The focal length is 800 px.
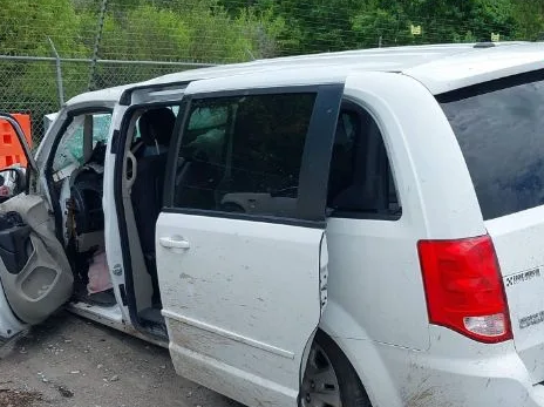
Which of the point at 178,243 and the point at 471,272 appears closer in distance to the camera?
the point at 471,272

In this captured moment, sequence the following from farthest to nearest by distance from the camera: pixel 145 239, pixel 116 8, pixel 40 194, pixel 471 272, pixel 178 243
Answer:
pixel 116 8
pixel 40 194
pixel 145 239
pixel 178 243
pixel 471 272

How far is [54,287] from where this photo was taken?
5350mm

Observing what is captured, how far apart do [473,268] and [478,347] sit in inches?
11.9

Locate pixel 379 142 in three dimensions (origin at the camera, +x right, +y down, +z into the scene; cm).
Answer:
(43, -25, 323)

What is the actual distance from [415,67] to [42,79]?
30.2 feet

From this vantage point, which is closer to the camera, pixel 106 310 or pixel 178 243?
pixel 178 243

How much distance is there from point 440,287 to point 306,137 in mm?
906

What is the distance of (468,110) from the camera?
10.5 ft

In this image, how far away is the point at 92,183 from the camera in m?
5.55

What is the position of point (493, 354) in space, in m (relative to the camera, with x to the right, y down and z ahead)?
(0.82, 0.56, 2.92)

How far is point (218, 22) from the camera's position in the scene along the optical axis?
15333 millimetres

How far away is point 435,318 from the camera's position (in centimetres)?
298

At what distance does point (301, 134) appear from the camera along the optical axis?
137 inches

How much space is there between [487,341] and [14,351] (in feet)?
11.7

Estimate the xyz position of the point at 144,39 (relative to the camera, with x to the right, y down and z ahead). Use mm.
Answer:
(-2136, -2764, 13800)

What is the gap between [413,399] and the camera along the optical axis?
124 inches

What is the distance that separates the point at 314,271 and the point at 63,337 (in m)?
2.97

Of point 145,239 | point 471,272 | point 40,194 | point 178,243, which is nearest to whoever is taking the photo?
point 471,272

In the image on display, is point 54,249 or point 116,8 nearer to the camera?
point 54,249

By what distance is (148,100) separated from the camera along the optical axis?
4.55 metres

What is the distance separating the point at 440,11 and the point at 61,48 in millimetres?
13650

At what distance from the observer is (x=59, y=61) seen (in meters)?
10.8
